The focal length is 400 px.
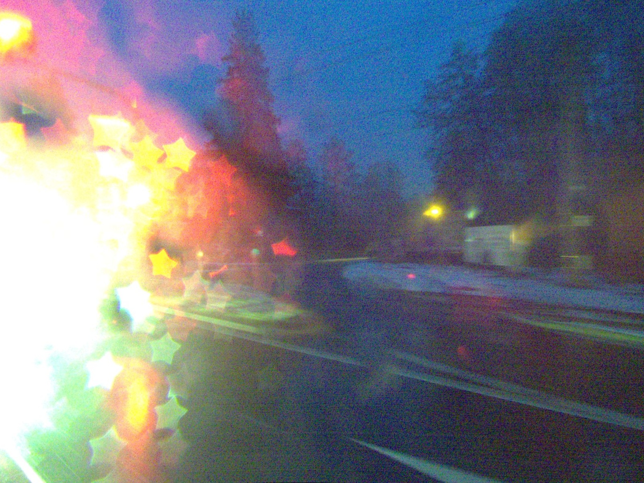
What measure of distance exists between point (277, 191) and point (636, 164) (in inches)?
1102

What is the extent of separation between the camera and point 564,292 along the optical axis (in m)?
11.7

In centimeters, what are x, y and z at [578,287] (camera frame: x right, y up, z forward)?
(741, -131, 1201)

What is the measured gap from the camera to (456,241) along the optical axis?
65.9 ft

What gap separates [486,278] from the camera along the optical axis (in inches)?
591

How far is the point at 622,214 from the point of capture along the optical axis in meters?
16.9

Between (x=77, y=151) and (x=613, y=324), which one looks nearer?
(x=613, y=324)

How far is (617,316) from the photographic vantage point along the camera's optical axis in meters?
9.18

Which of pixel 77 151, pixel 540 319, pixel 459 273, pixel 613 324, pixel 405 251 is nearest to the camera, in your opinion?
pixel 613 324

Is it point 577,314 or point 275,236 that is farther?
point 275,236

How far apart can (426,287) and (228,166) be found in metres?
30.0

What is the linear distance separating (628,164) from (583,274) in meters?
6.73

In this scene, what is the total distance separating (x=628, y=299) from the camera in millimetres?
11144

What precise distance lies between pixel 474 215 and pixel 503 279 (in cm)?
514

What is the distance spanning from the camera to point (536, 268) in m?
16.5

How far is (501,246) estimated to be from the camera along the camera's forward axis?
1691 centimetres

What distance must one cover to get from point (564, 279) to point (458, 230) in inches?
260

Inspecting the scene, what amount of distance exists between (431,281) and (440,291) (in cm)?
258

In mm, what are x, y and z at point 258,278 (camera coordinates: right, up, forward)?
(-2959, -1666, 18511)

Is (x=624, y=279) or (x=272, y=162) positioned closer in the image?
(x=624, y=279)

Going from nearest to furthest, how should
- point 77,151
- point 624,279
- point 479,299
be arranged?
1. point 479,299
2. point 624,279
3. point 77,151

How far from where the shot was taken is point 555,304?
10.2 m

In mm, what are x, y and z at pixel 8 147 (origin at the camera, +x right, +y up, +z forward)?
(-45269, 13168, 55777)
